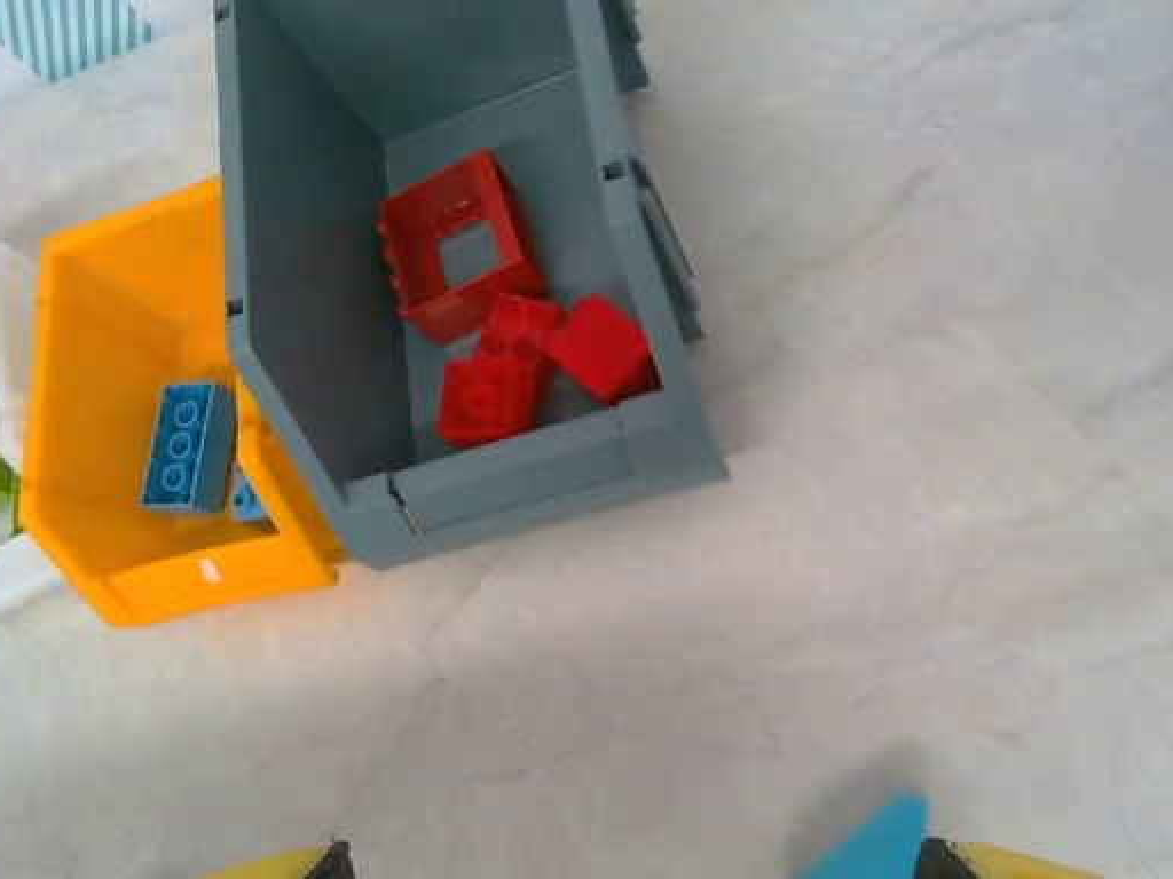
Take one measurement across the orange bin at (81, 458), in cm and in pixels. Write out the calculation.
Actual size: about 18.7 cm
Edges: (77, 224), (206, 610)
Size in the image = sqrt((206 - 77)^2 + (610 - 224)^2) = 407 px
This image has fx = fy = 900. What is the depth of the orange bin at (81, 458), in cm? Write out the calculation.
Distance = focal length * actual size / size in the image = 900 * 18.7 / 407 = 41.4 cm
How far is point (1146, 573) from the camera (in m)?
0.313
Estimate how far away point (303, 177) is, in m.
0.374
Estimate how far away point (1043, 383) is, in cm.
33.9
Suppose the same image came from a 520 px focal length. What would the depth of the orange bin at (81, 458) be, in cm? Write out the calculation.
Distance = focal length * actual size / size in the image = 520 * 18.7 / 407 = 23.9 cm
